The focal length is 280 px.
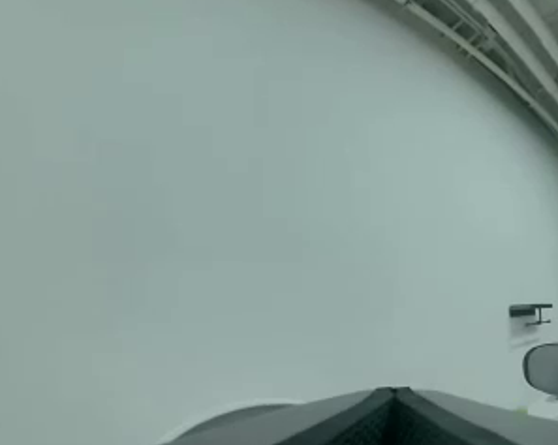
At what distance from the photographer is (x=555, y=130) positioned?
155.2cm

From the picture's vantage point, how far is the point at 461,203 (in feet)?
3.026

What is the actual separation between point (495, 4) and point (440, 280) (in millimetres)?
1674

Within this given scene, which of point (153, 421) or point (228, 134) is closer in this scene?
point (153, 421)

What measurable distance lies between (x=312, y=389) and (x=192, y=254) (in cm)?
36.9

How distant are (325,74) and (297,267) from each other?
62.2cm

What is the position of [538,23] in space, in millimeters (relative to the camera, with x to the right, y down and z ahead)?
(1234, -1147, 935)

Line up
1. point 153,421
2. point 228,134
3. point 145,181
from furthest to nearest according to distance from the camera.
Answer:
point 228,134, point 145,181, point 153,421

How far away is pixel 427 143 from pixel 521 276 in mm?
771

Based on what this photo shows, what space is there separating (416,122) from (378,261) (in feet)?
1.985

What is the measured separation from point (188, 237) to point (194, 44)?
0.513m

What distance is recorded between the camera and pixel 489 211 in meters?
0.988

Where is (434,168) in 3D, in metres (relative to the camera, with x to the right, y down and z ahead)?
(0.550, -0.214, 0.925)

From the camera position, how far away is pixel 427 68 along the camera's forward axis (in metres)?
1.146

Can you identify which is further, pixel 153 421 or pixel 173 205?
pixel 173 205

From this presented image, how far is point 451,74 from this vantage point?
1.236 m

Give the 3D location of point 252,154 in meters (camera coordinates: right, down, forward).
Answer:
(-0.064, -0.157, 0.691)

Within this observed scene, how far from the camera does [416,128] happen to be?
95.6cm

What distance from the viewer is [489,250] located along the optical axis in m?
0.909

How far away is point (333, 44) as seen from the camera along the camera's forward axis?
93.0 centimetres

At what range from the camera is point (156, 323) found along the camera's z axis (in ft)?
1.699

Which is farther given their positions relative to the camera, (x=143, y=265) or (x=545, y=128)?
(x=545, y=128)

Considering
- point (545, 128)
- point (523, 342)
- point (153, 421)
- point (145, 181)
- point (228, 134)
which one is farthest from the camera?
point (545, 128)
